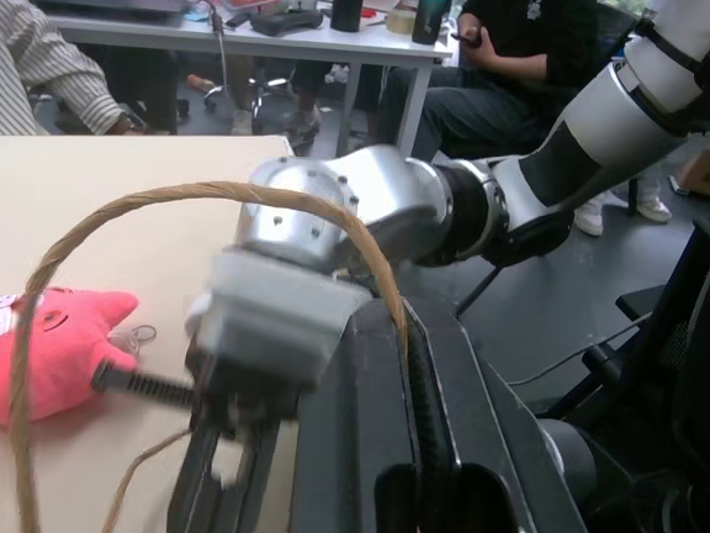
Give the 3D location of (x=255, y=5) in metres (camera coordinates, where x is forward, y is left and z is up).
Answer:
(1.119, 0.226, 0.600)

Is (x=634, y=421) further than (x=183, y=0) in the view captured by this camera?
No

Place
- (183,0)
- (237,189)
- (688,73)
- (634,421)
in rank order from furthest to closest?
(183,0)
(634,421)
(688,73)
(237,189)

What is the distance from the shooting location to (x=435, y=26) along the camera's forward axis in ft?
3.829

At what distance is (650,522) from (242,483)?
31.7 centimetres

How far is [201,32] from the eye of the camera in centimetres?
103.8

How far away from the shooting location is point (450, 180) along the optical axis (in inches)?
12.98

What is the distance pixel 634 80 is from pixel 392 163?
156 millimetres

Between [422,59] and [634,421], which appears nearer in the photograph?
[634,421]

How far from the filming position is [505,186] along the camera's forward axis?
14.35 inches

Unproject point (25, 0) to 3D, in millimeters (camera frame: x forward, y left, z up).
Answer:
(928, 637, 515)

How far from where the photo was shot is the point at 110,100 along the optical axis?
1.017 meters

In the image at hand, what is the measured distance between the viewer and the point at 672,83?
0.287 meters

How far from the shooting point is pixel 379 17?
52.77 inches

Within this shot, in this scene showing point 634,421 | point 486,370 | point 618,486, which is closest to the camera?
point 486,370

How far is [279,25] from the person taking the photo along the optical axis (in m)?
1.095

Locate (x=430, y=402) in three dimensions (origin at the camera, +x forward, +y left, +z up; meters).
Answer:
(0.066, -0.010, -0.019)

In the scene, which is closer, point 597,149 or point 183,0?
point 597,149

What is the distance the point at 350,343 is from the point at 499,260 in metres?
0.336

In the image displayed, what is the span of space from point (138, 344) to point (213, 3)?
102.4 cm

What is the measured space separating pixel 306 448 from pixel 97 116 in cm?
112.6

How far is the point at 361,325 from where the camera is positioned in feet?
0.257

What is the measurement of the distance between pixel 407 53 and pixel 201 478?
1159 millimetres
